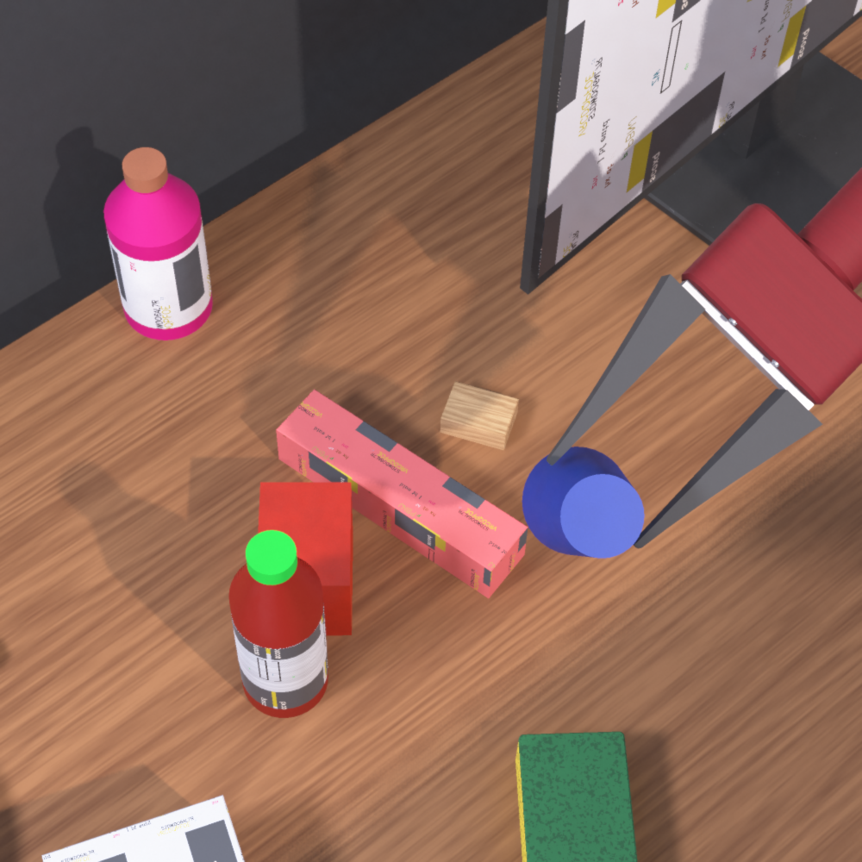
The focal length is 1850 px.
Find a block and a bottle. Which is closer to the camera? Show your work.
Block: at (479, 415), depth ≈ 133.5 cm
Bottle: at (279, 627), depth ≈ 112.1 cm
Compare the depths: 112.1 < 133.5
Closer to the camera: bottle
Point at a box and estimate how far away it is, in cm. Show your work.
Position in the image: (403, 493)
Edge pixels: (289, 417), (514, 566)
Size in the image = √((514 - 289)² + (566 - 417)²) = 270 px
Real size ≈ 19.0 cm
Distance from the camera = focal length · real size / size in the image = 1850 · 19.0 / 270 = 130.2 cm
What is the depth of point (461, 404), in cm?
133.9
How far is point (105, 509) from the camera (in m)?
1.311
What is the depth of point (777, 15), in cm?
131.6
